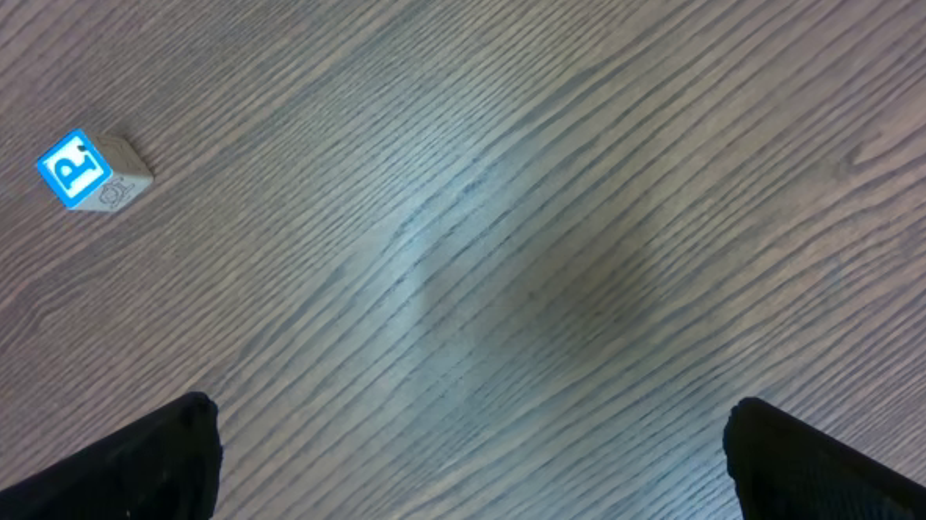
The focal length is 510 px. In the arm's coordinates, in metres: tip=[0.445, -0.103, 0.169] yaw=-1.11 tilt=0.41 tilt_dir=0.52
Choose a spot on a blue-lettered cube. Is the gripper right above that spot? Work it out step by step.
Blue-lettered cube: at (93, 169)
Going straight down, the gripper lands at: (494, 295)
Error right in the picture ≈ -0.197 m
Error up in the picture ≈ 0.063 m
Picture right, in the arm's axes = (cos(yaw), sin(yaw)) = (cos(-1.11), sin(-1.11)) = (0.445, -0.896)
Picture up, in the arm's axes = (-sin(yaw), cos(yaw)) = (0.896, 0.445)
Move = error right * picture right + error up * picture up = -0.197 * (0.445, -0.896) + 0.063 * (0.896, 0.445) = (-0.031, 0.205) m
New position = tip + move = (0.445, -0.103) + (-0.031, 0.205) = (0.414, 0.102) m
Distance to move = sqrt((-0.031)^2 + 0.205^2) = 0.207 m
Lined up (within 0.02 m)? 0.207 >= 0.02, so no
